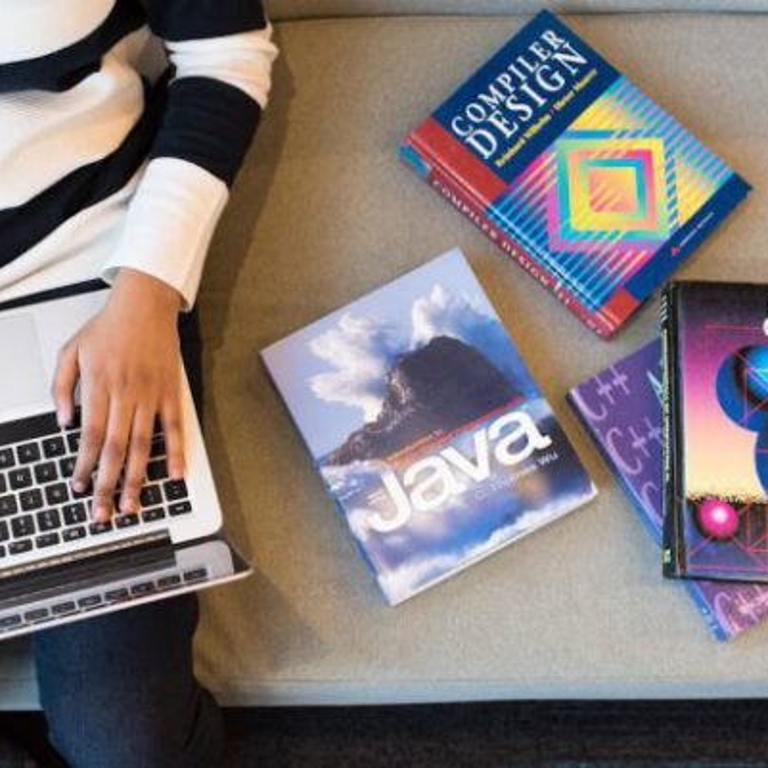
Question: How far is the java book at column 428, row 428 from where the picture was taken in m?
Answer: 1.36 meters

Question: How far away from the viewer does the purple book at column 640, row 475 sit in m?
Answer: 1.35 meters

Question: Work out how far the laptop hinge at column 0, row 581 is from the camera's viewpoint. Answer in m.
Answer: 1.22 meters

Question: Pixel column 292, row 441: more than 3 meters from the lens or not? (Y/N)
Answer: N

